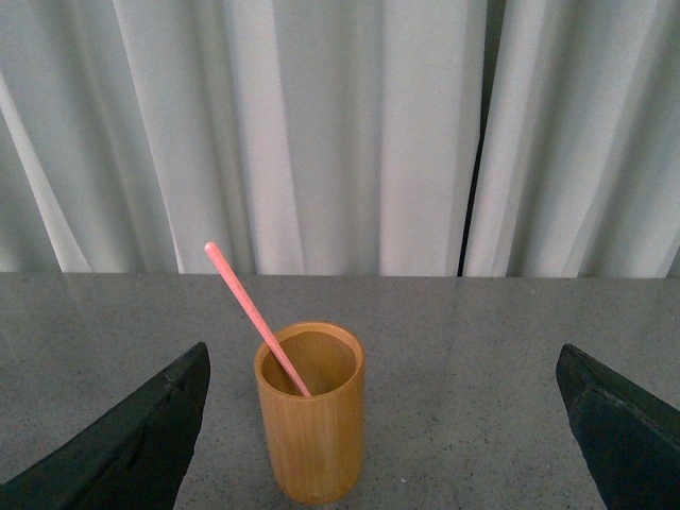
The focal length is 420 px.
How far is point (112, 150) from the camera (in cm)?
61.0
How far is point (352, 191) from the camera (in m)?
0.61
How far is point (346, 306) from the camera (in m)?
0.58
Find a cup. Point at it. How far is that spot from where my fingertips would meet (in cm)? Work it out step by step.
Where the fingertips would meet: pixel (373, 355), depth ≈ 10.0 cm
Cup: pixel (315, 432), depth ≈ 29.2 cm
Forward = object depth − fingertip depth = 29.2 − 10.0 = 19.2 cm
Right of the fingertips ≈ -2.6 cm
Down from the fingertips ≈ 9.7 cm
Total distance = √(forward² + right² + down²) = √(19.2² + (-2.6)² + 9.7²) = 21.7 cm
